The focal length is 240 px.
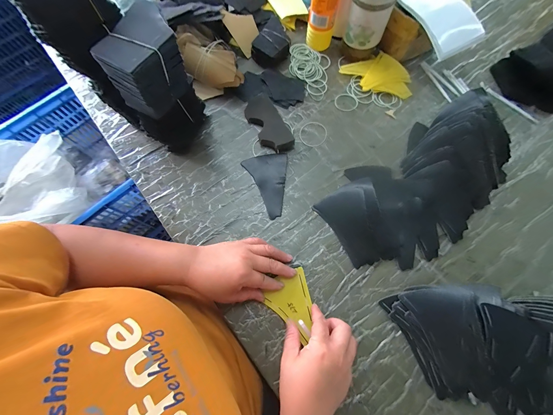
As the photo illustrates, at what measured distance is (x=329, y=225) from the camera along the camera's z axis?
1.361ft

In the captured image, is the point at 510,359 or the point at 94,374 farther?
the point at 510,359

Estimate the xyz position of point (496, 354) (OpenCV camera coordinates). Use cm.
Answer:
(28.6, 19.1, 31.3)

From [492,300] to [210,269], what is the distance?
0.393 metres

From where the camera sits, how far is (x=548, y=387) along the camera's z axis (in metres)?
0.314

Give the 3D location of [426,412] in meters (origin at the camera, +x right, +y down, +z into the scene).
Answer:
(0.203, 0.278, 0.326)

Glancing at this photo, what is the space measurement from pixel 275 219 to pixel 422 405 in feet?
1.088

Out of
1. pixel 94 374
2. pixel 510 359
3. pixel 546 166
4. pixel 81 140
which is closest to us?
pixel 94 374

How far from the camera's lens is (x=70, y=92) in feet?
2.395

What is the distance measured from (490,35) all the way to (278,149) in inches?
21.91

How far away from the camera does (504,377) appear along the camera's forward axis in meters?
0.308

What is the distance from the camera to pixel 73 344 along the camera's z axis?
0.605ft

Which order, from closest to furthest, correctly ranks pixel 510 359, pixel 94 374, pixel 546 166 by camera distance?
pixel 94 374
pixel 510 359
pixel 546 166

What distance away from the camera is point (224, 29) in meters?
0.515

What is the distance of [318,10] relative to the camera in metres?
0.459

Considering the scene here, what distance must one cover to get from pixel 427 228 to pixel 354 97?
0.292 metres

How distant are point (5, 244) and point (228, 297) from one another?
0.242 m

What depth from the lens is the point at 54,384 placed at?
163 mm

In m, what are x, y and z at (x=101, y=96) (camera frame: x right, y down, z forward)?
(-0.287, -0.182, 0.395)

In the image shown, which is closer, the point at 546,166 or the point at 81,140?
the point at 546,166

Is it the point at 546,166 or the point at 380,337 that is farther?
the point at 546,166

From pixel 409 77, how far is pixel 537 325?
1.558 ft

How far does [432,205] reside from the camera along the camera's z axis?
40.7 centimetres
